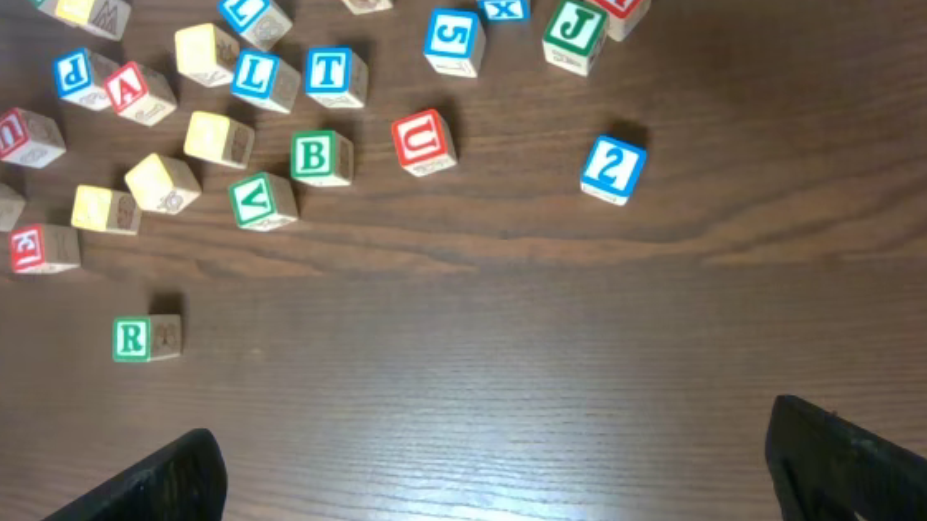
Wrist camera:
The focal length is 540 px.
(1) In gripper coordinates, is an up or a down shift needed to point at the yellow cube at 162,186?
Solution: down
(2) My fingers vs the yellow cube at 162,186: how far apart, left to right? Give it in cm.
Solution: left by 21.7 centimetres
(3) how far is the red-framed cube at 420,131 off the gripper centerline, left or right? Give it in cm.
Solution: left by 3.6 centimetres
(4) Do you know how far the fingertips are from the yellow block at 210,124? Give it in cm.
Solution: approx. 34.3 centimetres
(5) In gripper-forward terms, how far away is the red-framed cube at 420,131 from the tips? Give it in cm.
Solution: approx. 26.1 centimetres
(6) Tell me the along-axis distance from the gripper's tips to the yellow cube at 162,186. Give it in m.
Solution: approx. 0.280 metres
